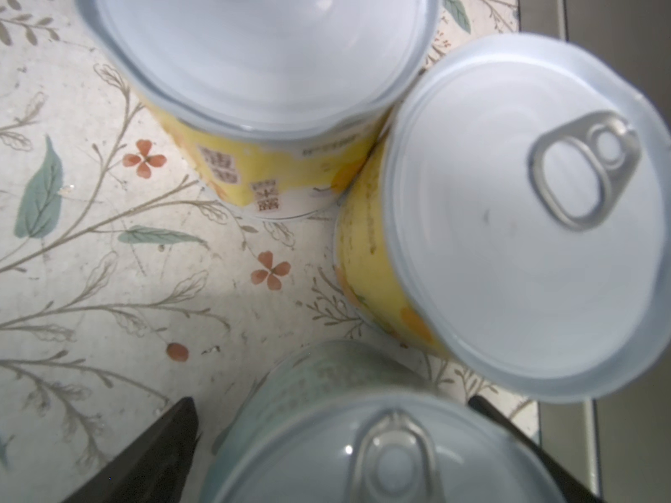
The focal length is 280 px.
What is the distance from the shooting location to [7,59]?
103mm

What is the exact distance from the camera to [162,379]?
0.323 ft

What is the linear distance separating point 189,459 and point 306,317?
0.183 ft

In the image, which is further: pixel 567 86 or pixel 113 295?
pixel 113 295

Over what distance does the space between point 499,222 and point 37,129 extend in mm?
155

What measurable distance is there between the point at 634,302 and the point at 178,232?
0.134m

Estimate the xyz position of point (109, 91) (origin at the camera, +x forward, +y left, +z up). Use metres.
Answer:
(0.108, 0.088, 0.058)

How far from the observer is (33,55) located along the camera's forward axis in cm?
10.4

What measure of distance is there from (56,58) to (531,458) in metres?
0.196

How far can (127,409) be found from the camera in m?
0.096

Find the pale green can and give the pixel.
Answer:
[309, 434]

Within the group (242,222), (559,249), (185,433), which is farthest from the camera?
(242,222)

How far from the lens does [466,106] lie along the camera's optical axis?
0.063m

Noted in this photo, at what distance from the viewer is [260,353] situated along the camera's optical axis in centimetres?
10.5

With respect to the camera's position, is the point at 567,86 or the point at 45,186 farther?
the point at 45,186

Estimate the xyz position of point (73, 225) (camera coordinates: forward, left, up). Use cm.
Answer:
(10.0, 9.5, 0.9)

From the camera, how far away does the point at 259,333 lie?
0.347 feet

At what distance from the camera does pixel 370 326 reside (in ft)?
0.371
